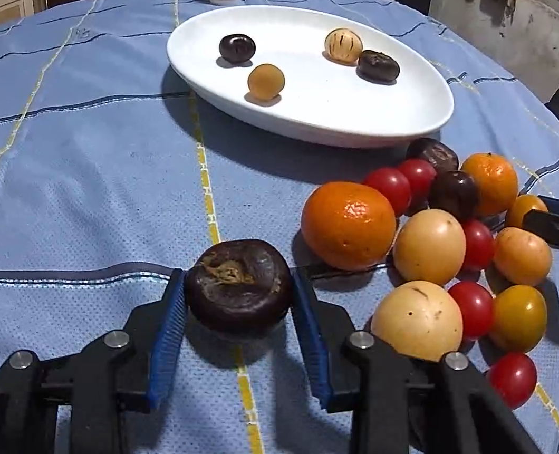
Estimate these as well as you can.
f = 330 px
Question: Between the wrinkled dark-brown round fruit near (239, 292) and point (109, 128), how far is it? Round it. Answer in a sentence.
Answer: The wrinkled dark-brown round fruit near (239, 292) lies at a distance from point (109, 128) of about 0.17 meters.

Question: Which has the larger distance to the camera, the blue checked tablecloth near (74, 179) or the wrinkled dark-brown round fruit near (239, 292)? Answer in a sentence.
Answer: Out of the blue checked tablecloth near (74, 179) and the wrinkled dark-brown round fruit near (239, 292), the one further from the camera is the blue checked tablecloth.

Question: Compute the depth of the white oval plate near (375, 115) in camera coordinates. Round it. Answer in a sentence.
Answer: The distance from the camera to the white oval plate near (375, 115) is 0.25 meters.

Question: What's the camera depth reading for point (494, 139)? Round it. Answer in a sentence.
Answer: Point (494, 139) has a depth from the camera of 0.26 meters.

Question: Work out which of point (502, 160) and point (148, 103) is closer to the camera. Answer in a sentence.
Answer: Comparing point (502, 160) with point (148, 103), the nearer to the camera is point (502, 160).

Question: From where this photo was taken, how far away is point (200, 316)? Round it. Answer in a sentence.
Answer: The distance from the camera to point (200, 316) comes out to 0.11 meters.

